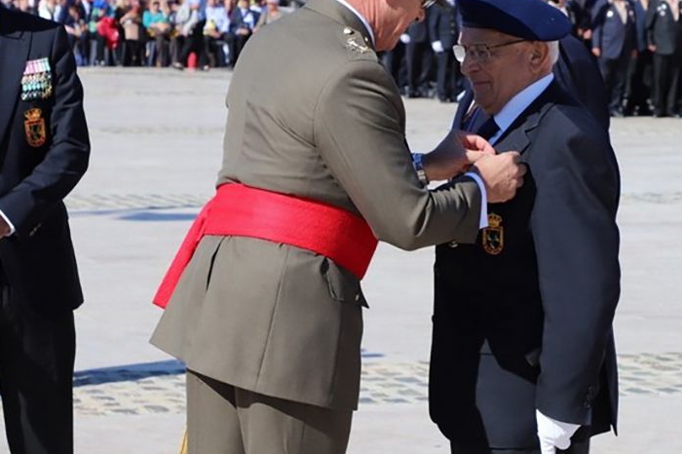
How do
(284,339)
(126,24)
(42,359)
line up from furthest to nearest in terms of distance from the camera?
1. (126,24)
2. (42,359)
3. (284,339)

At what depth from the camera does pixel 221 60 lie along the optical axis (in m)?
36.8

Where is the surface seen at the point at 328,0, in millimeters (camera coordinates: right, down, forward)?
(-29, -543, 4809)

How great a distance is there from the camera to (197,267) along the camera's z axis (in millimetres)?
4907

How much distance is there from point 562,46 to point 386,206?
8.08ft

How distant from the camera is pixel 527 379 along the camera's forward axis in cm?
500

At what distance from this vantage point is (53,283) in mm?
6026

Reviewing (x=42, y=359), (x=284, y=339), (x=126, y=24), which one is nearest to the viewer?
(x=284, y=339)

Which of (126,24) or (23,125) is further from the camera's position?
(126,24)

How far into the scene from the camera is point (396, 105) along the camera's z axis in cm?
474

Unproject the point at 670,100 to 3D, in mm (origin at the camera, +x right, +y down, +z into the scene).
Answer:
(4393, -1679, 26558)

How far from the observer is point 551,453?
193 inches

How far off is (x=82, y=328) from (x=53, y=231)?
172 inches

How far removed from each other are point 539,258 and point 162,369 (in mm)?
4710

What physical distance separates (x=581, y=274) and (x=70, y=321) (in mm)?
1840

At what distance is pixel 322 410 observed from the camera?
484 cm

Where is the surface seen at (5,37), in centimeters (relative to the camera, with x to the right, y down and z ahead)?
(-101, -57, 609)

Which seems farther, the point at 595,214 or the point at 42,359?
the point at 42,359

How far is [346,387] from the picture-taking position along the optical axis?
484cm

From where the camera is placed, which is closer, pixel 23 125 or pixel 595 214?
pixel 595 214

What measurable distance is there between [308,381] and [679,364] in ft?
17.0

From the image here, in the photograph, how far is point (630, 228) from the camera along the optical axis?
14445 mm

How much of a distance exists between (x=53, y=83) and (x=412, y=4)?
1692mm
